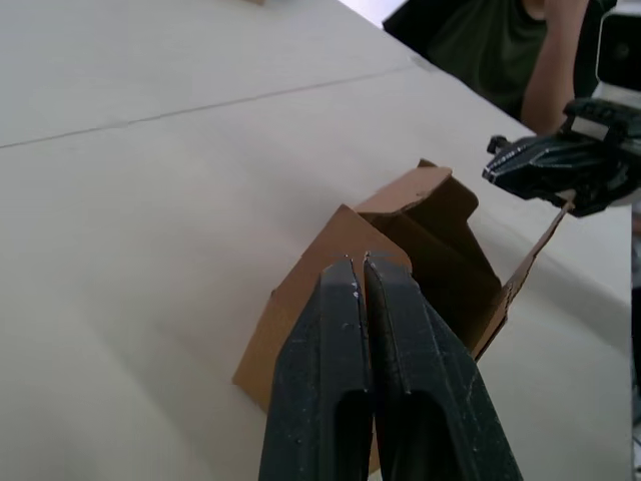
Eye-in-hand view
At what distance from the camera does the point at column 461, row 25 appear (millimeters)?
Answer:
882 mm
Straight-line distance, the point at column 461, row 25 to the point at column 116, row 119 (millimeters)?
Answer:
863 mm
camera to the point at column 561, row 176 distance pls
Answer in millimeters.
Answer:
199 mm
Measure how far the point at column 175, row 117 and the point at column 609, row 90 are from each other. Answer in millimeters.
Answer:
278 mm
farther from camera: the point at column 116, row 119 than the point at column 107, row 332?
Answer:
yes
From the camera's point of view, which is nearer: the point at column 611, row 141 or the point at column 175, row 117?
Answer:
the point at column 611, row 141
